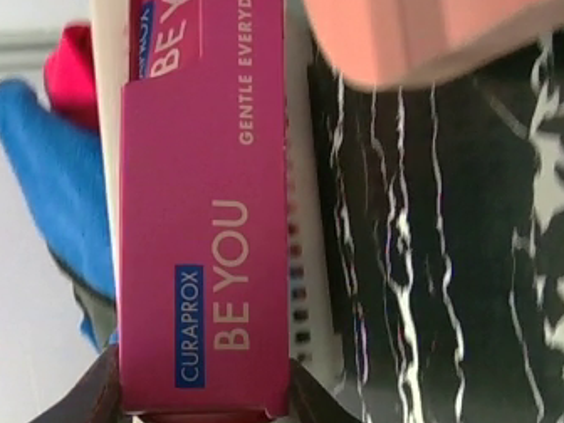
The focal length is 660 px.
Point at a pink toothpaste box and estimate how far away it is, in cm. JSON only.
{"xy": [203, 205], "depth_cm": 12.4}
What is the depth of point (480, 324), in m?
0.192
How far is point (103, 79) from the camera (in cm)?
27.8
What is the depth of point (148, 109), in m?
0.126
